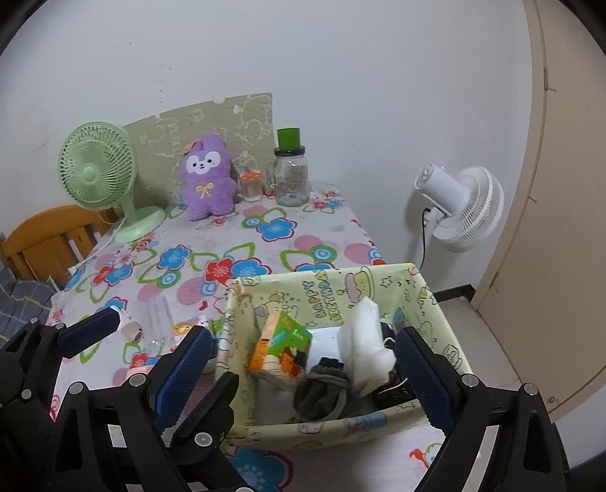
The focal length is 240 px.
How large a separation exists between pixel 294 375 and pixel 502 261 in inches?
47.96

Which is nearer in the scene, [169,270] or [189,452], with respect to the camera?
[189,452]

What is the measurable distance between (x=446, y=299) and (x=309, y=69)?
132.1 cm

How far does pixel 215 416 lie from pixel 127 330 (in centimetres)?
30.2

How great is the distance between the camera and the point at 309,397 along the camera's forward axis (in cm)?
19.2

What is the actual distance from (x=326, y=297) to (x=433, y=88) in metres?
0.753

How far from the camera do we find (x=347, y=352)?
23.0cm

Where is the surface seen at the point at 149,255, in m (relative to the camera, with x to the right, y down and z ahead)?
(-0.331, 0.017, 0.455)

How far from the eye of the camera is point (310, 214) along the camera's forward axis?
1.832ft

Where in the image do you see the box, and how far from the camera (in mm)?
[384,291], 261 mm

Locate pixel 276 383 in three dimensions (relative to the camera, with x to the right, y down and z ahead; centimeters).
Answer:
(-2.7, 13.7, 21.6)

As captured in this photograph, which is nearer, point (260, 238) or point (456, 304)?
point (260, 238)

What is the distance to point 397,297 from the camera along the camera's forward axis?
0.875ft

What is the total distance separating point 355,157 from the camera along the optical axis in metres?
0.693

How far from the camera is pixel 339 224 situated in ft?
1.693

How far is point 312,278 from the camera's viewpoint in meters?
0.244

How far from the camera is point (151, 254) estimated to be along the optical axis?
1.510 feet

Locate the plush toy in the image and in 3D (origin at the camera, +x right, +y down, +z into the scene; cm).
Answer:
(208, 178), at (-22.6, -16.3, 54.2)
